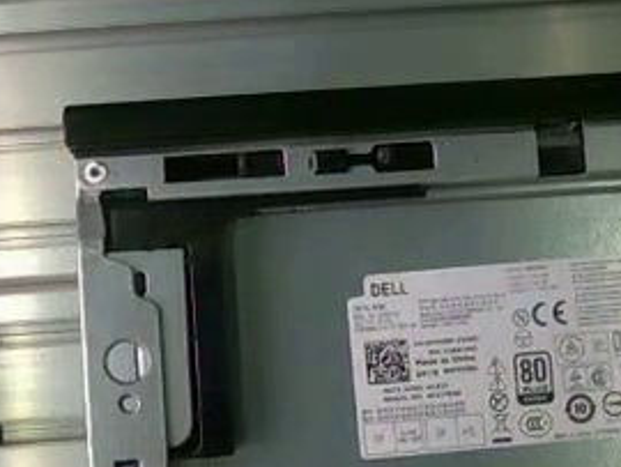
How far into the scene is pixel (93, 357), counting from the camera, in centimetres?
19.2 centimetres
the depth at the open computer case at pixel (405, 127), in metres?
0.208 metres
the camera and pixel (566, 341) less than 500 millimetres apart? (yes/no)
Yes
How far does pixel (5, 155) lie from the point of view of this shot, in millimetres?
363 millimetres
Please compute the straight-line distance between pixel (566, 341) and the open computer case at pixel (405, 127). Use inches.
2.5 inches
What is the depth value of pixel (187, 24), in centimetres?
37.7 centimetres
